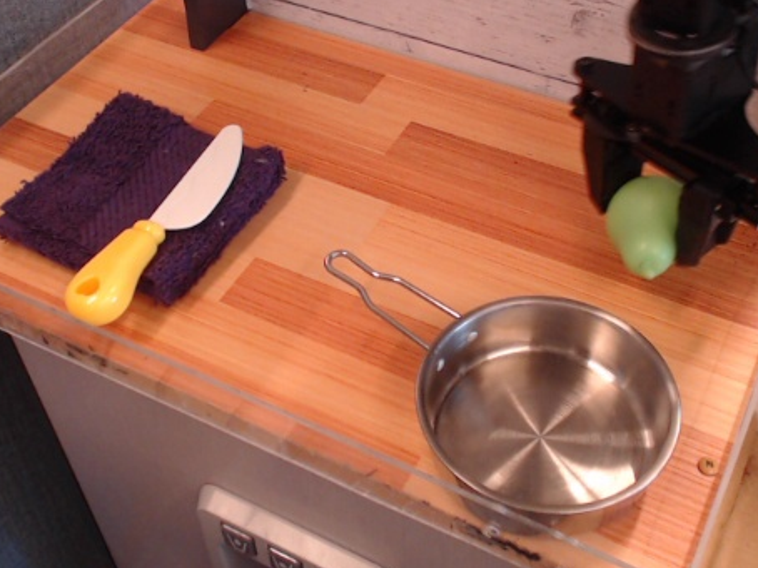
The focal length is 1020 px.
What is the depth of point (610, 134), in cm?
43.1
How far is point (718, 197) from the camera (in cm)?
39.4
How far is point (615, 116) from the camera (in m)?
0.43
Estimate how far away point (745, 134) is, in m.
0.39
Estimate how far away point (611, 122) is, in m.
0.43
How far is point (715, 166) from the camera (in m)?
0.40
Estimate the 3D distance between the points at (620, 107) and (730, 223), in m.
0.07
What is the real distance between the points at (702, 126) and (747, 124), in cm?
1.7
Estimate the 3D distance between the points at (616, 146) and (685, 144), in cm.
4.8
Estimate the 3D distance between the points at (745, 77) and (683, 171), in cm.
4.4
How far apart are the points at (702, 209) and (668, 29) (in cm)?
7.7
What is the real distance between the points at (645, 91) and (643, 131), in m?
0.02
